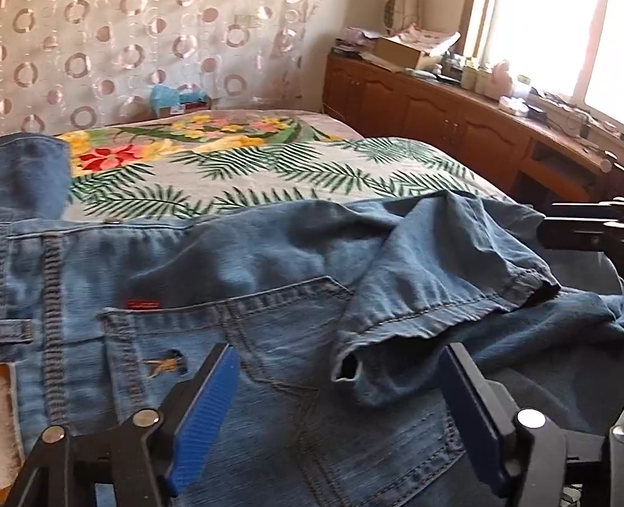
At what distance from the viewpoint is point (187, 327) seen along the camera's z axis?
185mm

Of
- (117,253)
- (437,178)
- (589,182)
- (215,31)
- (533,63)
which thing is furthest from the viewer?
(215,31)

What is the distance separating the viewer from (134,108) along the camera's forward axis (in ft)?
5.571

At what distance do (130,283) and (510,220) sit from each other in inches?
14.35

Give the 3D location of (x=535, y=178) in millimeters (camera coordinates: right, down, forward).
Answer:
(870, -303, 1134)

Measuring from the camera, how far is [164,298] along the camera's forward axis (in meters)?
0.190

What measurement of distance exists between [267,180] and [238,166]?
0.046m

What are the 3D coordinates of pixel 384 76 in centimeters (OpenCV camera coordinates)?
(38.3, -98.4, 170.9)

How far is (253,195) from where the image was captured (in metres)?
0.325

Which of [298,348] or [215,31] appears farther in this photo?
[215,31]

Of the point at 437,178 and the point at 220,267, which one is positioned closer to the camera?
the point at 220,267

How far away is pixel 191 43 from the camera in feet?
5.397

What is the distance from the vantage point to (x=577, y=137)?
1156 mm

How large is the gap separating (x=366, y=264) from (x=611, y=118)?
5.565 feet

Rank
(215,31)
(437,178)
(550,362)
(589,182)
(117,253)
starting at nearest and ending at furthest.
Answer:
(550,362)
(117,253)
(437,178)
(589,182)
(215,31)

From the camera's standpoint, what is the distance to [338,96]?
2101 millimetres

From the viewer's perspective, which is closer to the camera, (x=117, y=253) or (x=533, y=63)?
(x=117, y=253)

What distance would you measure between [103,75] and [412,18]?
185.6 centimetres

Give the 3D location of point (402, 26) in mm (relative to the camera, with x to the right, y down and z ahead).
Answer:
(531, -1415, 1757)

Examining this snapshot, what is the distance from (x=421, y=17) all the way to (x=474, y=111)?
99.3 centimetres

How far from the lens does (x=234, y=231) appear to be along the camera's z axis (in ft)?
0.700

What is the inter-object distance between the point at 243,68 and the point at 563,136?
1763mm

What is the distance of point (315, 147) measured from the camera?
442 mm
